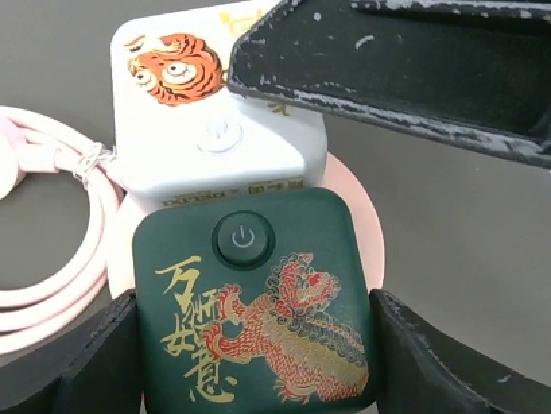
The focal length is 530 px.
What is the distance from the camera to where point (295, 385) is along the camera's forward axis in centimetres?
11.7

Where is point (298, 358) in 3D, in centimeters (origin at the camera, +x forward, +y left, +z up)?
(11.9, -0.5, -3.5)

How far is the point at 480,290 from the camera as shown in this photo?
0.701 feet

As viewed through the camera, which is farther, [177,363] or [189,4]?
[189,4]

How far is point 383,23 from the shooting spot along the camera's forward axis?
11.2 cm

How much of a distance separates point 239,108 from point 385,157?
0.361ft

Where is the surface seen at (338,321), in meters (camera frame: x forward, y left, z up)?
(0.122, -0.015, -0.027)

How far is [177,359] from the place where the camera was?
0.119 meters

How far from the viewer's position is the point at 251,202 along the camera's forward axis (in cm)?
13.2

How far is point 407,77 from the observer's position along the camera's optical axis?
0.109 metres

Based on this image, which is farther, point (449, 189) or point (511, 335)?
point (449, 189)

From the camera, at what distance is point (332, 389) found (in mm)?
117

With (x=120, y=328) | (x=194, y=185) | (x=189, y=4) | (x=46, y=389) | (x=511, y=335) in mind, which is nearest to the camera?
(x=46, y=389)

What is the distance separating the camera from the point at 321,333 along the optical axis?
0.397ft

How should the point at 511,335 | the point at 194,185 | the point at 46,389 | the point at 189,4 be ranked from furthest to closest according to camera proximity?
the point at 189,4 > the point at 511,335 > the point at 194,185 > the point at 46,389

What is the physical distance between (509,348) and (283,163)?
132 millimetres

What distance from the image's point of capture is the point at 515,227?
223 millimetres

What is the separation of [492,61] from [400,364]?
0.208 ft

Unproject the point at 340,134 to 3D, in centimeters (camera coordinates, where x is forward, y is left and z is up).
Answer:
(23.8, -2.9, 3.2)

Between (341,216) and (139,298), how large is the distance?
54mm
